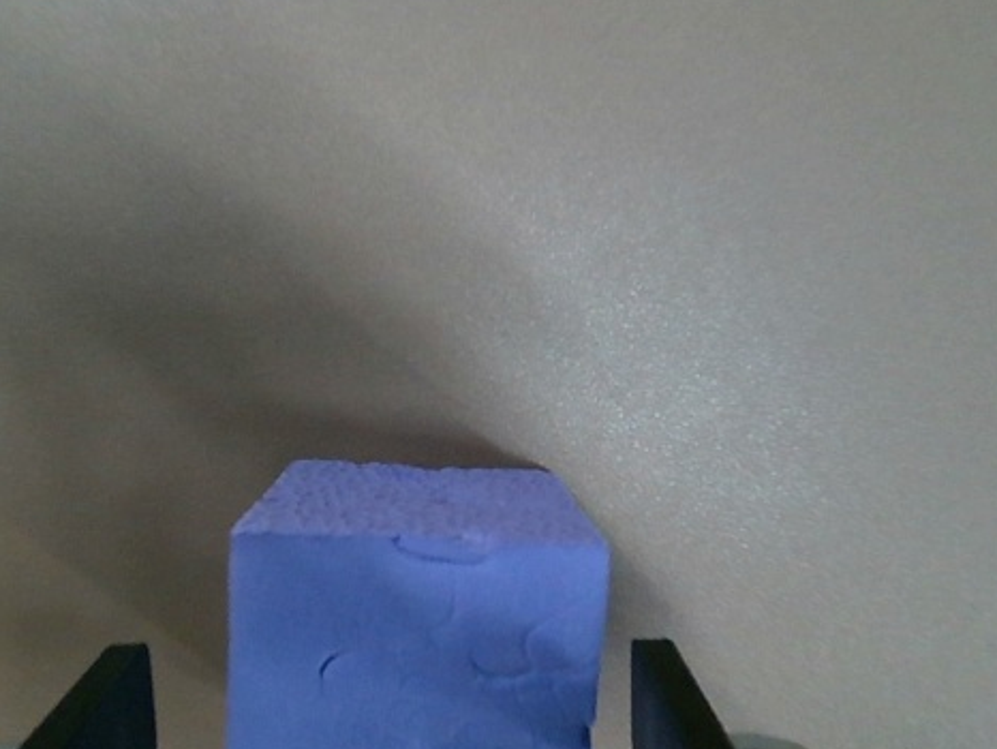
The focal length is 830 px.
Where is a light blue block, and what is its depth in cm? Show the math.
Pixel: (416, 610)
Opposite edges: (230, 660), (598, 673)
Apparent size = √((598 - 230)² + (673 - 660)²) = 368 px
Actual size ≈ 5.3 cm
Depth = focal length · actual size / apparent size = 830 · 5.3 / 368 = 12.0 cm
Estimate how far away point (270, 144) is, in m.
0.174
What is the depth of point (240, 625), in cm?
11.8
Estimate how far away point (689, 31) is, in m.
0.174
